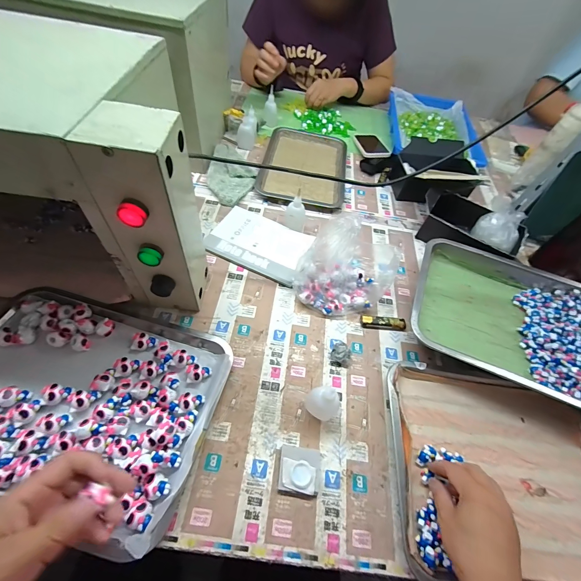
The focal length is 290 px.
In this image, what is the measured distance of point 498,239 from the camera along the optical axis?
1.811 ft

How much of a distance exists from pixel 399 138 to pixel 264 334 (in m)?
0.680

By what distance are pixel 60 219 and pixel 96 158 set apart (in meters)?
0.385

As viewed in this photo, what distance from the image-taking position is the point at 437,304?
53.3 centimetres

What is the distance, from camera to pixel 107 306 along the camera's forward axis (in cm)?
45.8

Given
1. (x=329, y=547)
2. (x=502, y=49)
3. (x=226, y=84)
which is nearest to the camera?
(x=329, y=547)

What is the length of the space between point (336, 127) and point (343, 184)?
283mm

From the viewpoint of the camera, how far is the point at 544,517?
37.2cm

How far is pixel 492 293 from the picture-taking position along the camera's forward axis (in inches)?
22.08

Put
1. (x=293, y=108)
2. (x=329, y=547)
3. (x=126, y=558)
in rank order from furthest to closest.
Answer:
(x=293, y=108) → (x=329, y=547) → (x=126, y=558)

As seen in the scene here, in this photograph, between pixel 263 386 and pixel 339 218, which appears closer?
pixel 263 386

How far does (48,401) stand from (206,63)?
663 mm

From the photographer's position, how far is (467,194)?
692 mm

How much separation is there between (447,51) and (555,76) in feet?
4.298

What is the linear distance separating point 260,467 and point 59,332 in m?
0.341

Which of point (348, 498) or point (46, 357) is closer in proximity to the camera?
point (348, 498)

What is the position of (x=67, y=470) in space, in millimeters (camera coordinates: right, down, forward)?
(-195, 158, 252)

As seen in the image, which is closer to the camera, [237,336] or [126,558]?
[126,558]

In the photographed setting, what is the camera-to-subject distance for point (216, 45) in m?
0.625

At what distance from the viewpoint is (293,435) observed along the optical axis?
0.394 meters

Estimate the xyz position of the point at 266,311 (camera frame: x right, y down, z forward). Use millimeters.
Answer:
(-42, 36, 496)

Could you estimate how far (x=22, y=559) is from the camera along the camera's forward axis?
0.665 ft

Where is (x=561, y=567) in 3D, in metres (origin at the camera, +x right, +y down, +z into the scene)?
(0.323, 0.329, 0.342)
